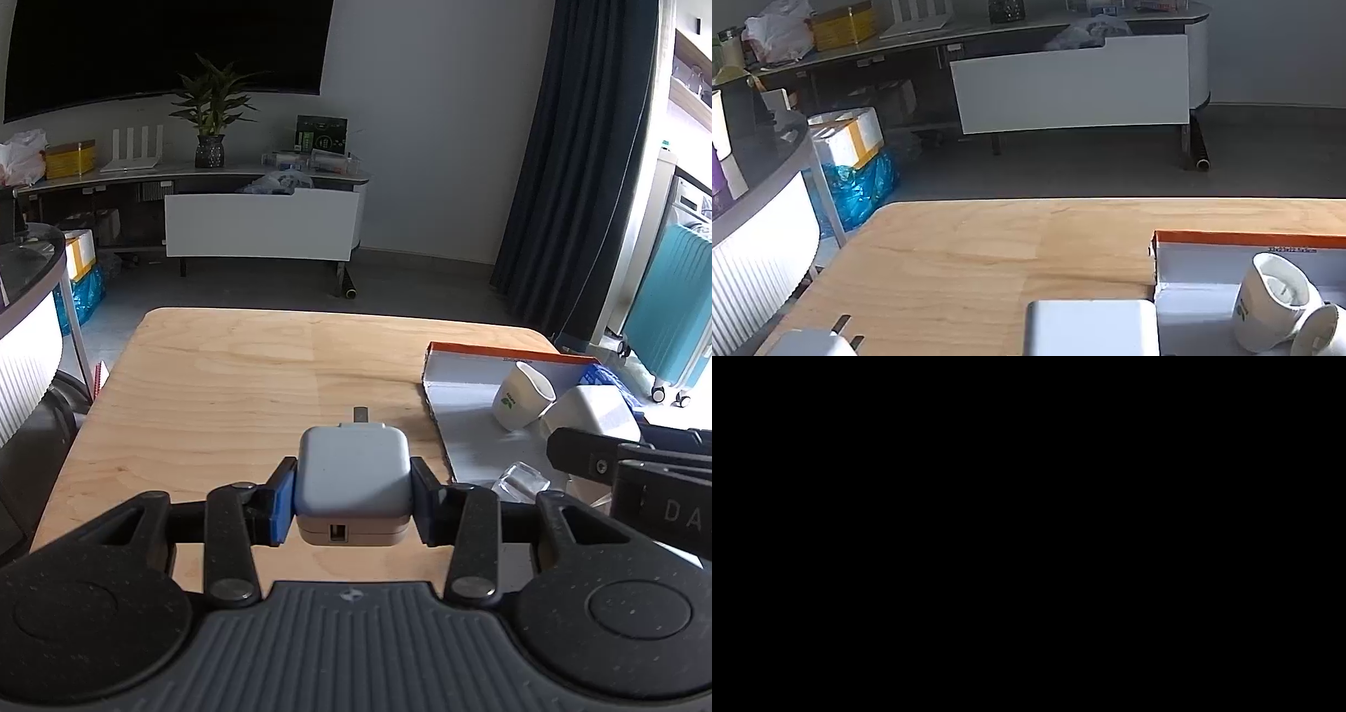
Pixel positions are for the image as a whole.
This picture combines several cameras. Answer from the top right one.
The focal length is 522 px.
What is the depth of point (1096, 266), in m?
0.447
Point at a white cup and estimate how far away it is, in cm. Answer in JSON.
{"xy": [1271, 304], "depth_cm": 30.1}
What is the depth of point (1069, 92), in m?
1.248
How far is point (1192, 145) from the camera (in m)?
1.489
